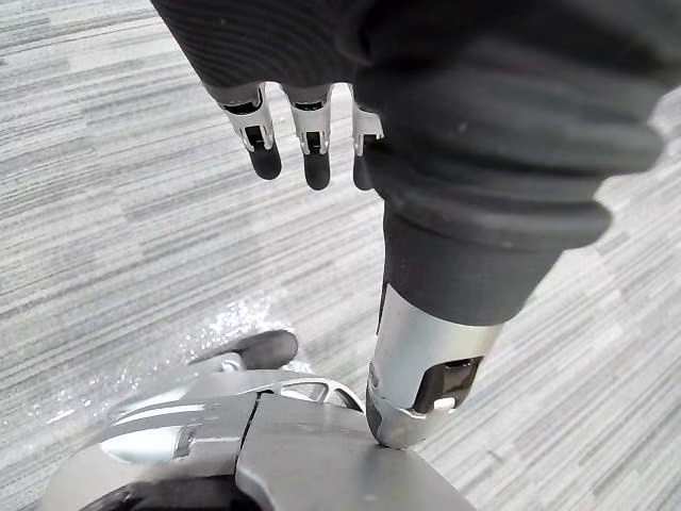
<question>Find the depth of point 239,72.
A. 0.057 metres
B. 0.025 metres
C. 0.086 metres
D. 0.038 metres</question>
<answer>C</answer>
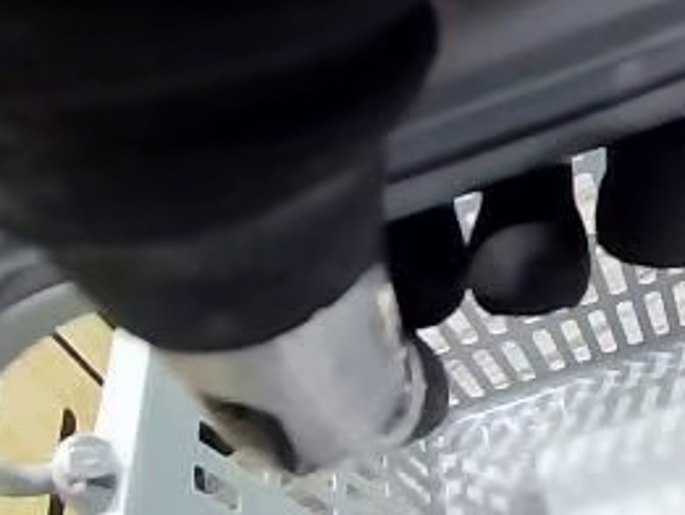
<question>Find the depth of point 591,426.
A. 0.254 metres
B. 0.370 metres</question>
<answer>B</answer>
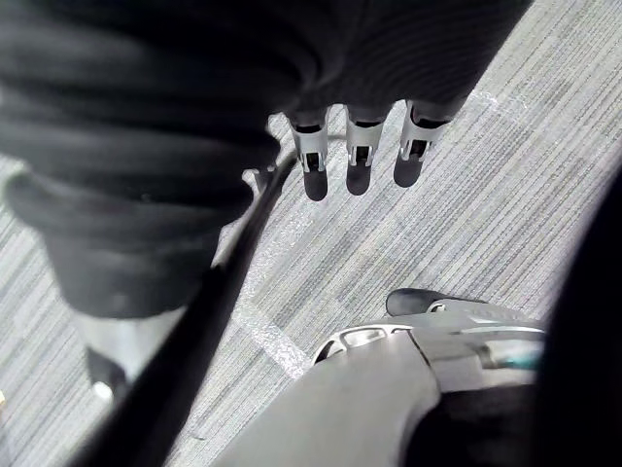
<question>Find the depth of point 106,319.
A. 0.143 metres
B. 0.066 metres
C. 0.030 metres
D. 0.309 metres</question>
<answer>B</answer>
